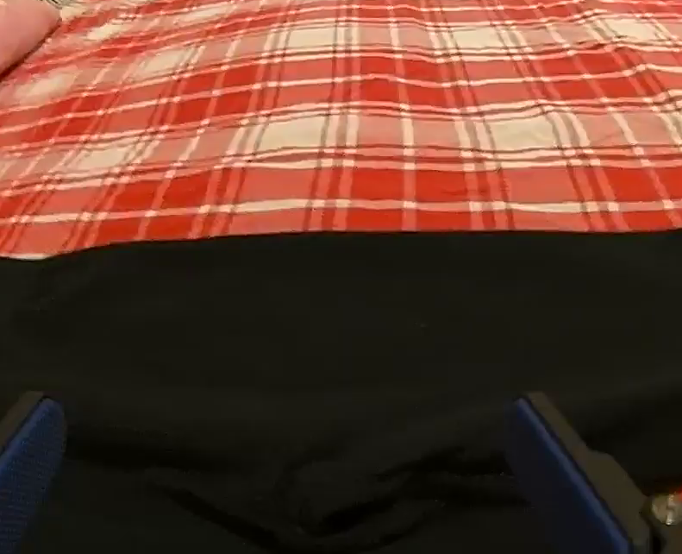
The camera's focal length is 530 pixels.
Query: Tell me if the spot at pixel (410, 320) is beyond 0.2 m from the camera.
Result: yes
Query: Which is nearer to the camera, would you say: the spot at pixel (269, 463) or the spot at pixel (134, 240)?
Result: spot at pixel (269, 463)
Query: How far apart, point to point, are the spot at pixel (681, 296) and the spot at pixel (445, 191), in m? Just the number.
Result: 0.147
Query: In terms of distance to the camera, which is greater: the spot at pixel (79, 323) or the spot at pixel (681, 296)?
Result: spot at pixel (79, 323)
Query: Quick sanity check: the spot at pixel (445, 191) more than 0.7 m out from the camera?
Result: no
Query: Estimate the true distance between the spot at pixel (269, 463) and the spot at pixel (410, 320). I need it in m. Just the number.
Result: 0.090
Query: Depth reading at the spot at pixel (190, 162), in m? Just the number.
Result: 0.352
